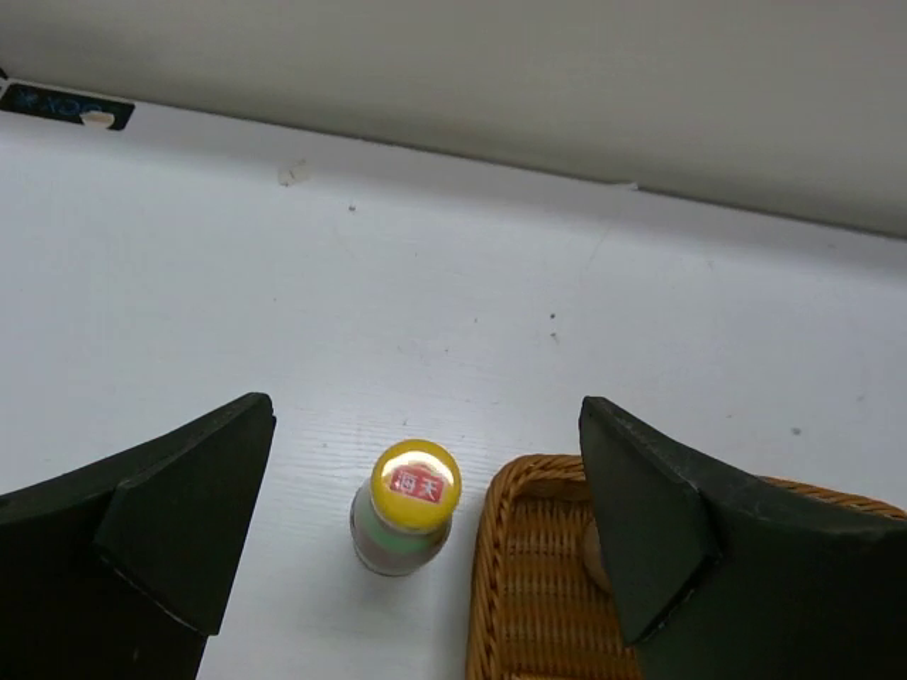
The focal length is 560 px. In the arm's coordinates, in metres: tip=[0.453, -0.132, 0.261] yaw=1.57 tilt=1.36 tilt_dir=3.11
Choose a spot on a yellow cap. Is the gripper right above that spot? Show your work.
Yellow cap: at (417, 485)
Where the gripper would land: (402, 465)
Error right in the image ≈ 0.006 m
Error up in the image ≈ -0.007 m
Image right, in the arm's axes = (cos(yaw), sin(yaw)) = (cos(1.57), sin(1.57)) = (0.001, 1.000)
Image up, in the arm's axes = (-sin(yaw), cos(yaw)) = (-1.000, 0.001)
Move = error right × image right + error up × image up = 0.006 × (0.001, 1.000) + (-0.007) × (-1.000, 0.001) = (0.007, 0.006) m
New position = tip + move = (0.453, -0.132) + (0.007, 0.006) = (0.460, -0.126) m
Length of the move = √(0.007² + 0.006²) = 0.009 m
Lined up (within 0.02 m)? 0.009 < 0.02, so yes
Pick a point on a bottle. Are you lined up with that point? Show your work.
Bottle: at (401, 513)
Where the gripper would land: (402, 465)
Error right in the image ≈ 0.001 m
Error up in the image ≈ -0.016 m
Image right, in the arm's axes = (cos(yaw), sin(yaw)) = (cos(1.57), sin(1.57)) = (0.001, 1.000)
Image up, in the arm's axes = (-sin(yaw), cos(yaw)) = (-1.000, 0.001)
Move = error right × image right + error up × image up = 0.001 × (0.001, 1.000) + (-0.016) × (-1.000, 0.001) = (0.016, 0.001) m
New position = tip + move = (0.453, -0.132) + (0.016, 0.001) = (0.469, -0.131) m
Length of the move = √(0.016² + 0.001²) = 0.016 m
Lined up (within 0.02 m)? 0.016 < 0.02, so yes
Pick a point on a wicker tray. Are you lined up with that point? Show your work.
Wicker tray: at (540, 616)
Where the gripper would land: (402, 465)
Error right in the image ≈ 0.107 m
Error up in the image ≈ -0.045 m
Image right, in the arm's axes = (cos(yaw), sin(yaw)) = (cos(1.57), sin(1.57)) = (0.001, 1.000)
Image up, in the arm's axes = (-sin(yaw), cos(yaw)) = (-1.000, 0.001)
Move = error right × image right + error up × image up = 0.107 × (0.001, 1.000) + (-0.045) × (-1.000, 0.001) = (0.045, 0.107) m
New position = tip + move = (0.453, -0.132) + (0.045, 0.107) = (0.498, -0.025) m
Length of the move = √(0.045² + 0.107²) = 0.116 m
Lined up (within 0.02 m)? 0.116 ≥ 0.02, so no
